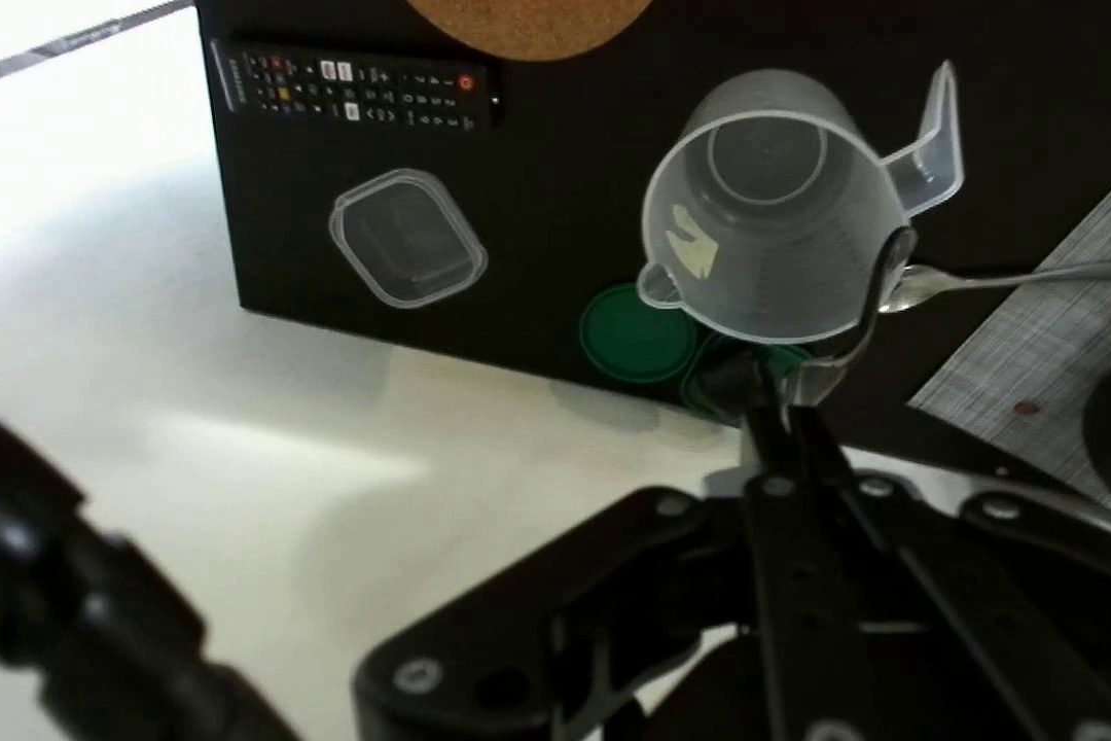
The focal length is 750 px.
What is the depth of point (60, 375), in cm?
53.3
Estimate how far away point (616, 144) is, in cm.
48.3
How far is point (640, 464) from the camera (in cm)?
56.5
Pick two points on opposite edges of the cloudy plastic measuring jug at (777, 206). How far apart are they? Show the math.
True size ≈ 14.6 cm
Edge pixels: (643, 212), (944, 200)
Size in pixels = sqrt((944 - 643)^2 + (212 - 200)^2) = 301 px
